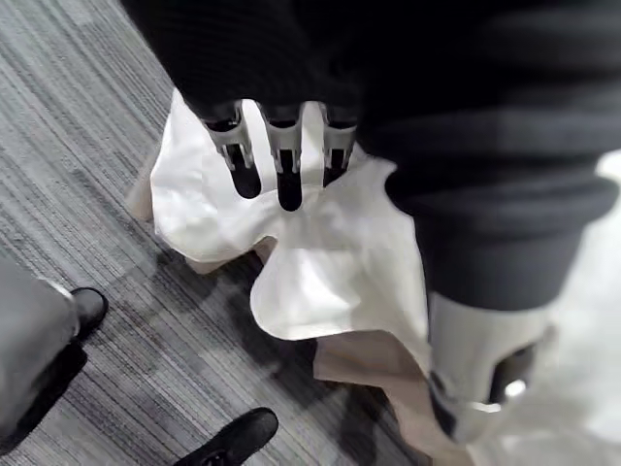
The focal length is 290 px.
Operator: Determine whether the spot at 360,445 is positioned farther from the camera than the spot at 208,382. Write 1 for yes and 0 for no.
Robot: 1
Operator: What's the z-distance of the spot at 110,319 from the camera?
Robot: approx. 19.0 in
Operator: How far would I have to move to get from the spot at 539,367 to the spot at 360,445 in a straight line?
Robot: approx. 23.4 in
Operator: Next: the spot at 345,249 or the spot at 283,352, which is closer to the camera?
Robot: the spot at 345,249
Operator: How far is the spot at 345,249 to the spot at 208,382?
Robot: approx. 19.9 in
